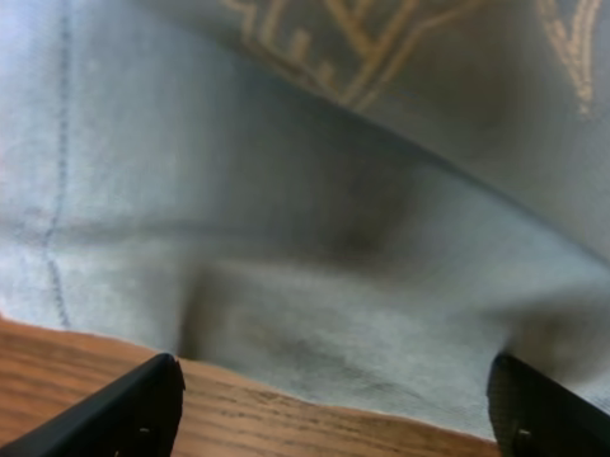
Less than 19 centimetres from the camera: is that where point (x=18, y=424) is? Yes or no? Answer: yes
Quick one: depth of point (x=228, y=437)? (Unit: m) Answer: It's 0.118 metres away.
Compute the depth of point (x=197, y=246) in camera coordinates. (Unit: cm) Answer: Somewhere near 9.2 centimetres.
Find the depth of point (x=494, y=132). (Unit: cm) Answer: Approximately 7.1 centimetres.
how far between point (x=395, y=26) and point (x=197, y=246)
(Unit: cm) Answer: 5.9 centimetres or so.
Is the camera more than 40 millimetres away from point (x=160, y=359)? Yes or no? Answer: yes
